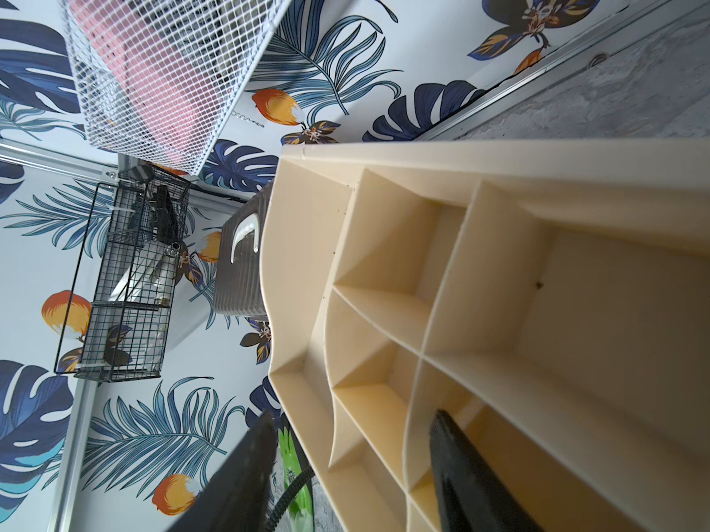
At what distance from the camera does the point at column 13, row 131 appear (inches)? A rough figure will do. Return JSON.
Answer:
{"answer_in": 20}
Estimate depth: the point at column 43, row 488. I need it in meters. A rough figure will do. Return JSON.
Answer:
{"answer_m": 0.52}
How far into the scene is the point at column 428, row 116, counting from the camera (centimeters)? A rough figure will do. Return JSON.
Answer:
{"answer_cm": 47}
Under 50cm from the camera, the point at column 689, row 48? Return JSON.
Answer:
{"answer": true}
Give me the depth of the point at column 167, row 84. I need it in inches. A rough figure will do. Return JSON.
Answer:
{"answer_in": 10}
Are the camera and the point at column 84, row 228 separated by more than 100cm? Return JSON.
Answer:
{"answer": false}
